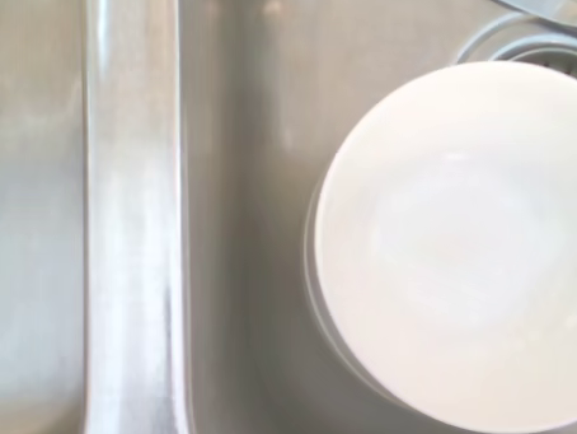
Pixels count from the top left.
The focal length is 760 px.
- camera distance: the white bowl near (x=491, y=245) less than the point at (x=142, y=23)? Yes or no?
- No
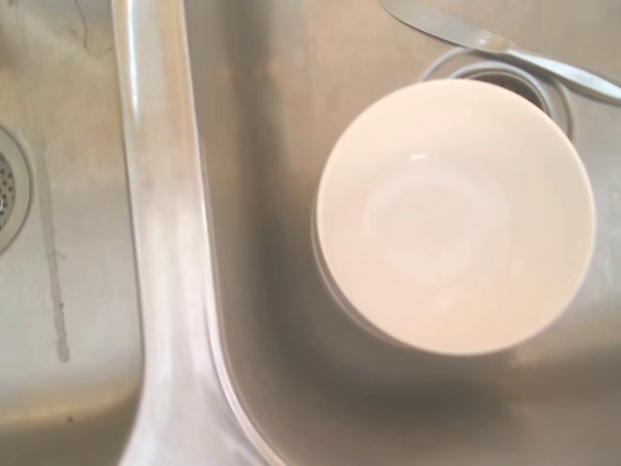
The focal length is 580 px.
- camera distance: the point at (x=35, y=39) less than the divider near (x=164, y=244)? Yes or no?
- No
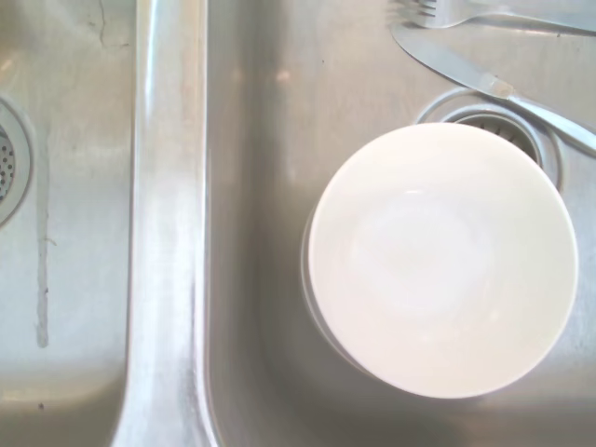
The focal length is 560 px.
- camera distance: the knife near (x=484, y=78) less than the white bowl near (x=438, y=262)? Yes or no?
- No
